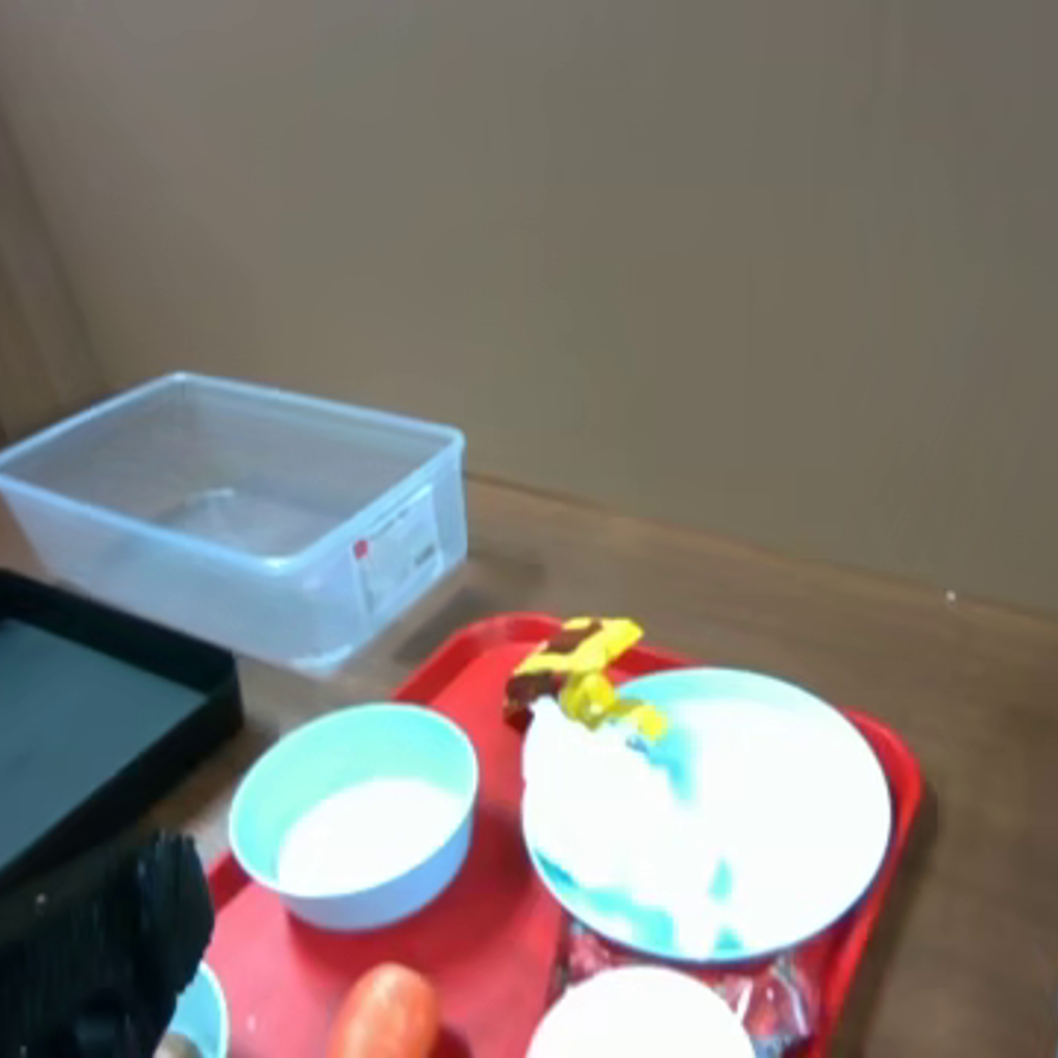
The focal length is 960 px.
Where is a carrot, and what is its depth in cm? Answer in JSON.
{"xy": [392, 1009], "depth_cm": 37.8}
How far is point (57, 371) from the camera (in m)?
0.96
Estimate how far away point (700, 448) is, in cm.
68.3
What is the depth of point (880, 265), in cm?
55.6
